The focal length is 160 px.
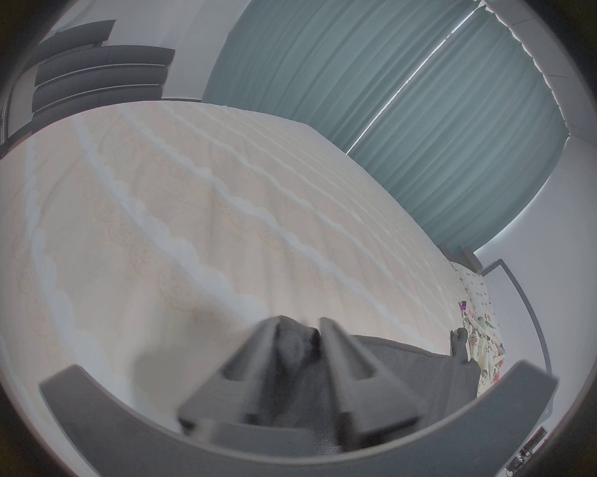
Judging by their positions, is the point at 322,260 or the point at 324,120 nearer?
the point at 322,260

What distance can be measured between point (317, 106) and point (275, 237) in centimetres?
149.6

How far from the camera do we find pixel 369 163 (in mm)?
1233

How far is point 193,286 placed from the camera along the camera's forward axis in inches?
3.31

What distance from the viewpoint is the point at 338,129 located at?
1.176 meters

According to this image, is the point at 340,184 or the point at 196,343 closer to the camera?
the point at 196,343

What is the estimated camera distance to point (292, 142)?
403 mm

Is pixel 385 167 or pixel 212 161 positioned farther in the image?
pixel 385 167

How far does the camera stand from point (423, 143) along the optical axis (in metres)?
0.977

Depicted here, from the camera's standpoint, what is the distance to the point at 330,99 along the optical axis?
41.70 inches

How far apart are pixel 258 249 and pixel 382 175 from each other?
1.459 meters

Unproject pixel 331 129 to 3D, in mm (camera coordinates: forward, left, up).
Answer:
(1193, -279, 929)

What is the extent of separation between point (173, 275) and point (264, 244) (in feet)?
0.241

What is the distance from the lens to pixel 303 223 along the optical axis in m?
0.185

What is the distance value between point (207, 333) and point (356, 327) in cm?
12.2

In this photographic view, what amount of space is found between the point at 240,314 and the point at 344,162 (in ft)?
2.410

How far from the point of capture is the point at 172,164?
13.1 centimetres

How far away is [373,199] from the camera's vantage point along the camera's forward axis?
494mm

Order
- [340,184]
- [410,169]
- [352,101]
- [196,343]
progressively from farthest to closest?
[410,169] → [352,101] → [340,184] → [196,343]

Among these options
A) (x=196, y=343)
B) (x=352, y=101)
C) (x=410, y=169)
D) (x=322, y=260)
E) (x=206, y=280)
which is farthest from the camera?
(x=410, y=169)

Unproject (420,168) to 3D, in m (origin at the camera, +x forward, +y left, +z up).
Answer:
(1.088, -1.028, 0.589)

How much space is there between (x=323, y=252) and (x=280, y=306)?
0.264 feet

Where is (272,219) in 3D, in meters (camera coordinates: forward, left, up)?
(0.161, 0.026, 0.019)
